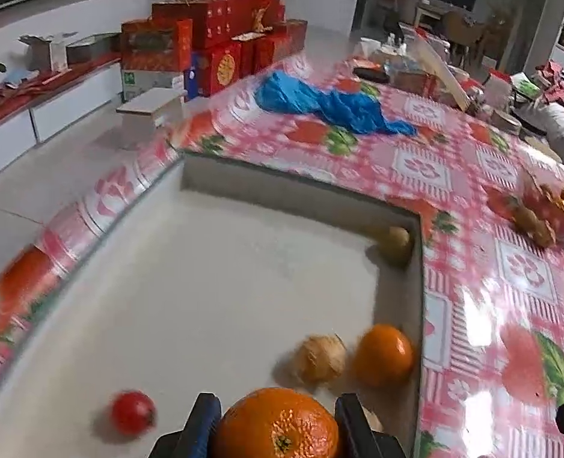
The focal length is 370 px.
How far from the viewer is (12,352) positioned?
15.2 cm

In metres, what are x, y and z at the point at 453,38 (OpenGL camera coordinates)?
(2.163, 2.592, -4.021)

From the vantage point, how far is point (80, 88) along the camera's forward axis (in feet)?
4.92

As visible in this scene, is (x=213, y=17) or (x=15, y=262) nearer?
(x=15, y=262)

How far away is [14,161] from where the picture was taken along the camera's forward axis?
1.32 metres

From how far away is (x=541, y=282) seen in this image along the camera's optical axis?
310mm

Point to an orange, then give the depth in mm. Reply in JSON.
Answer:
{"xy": [276, 449], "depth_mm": 82}

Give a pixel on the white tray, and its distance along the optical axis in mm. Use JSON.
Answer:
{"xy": [177, 281], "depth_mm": 246}

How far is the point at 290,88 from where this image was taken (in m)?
0.52

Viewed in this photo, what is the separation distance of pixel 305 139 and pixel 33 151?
151.1 centimetres

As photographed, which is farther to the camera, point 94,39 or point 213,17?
point 213,17

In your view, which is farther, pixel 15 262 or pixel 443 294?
pixel 443 294

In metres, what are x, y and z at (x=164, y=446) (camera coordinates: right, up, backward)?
(-0.031, -0.055, -0.081)

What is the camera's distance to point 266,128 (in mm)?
454

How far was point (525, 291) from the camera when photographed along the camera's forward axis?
29.4cm

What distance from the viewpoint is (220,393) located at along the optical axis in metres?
0.19

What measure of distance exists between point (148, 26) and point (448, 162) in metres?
1.69

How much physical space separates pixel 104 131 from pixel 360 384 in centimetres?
170.8

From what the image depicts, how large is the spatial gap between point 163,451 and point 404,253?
9.46 inches
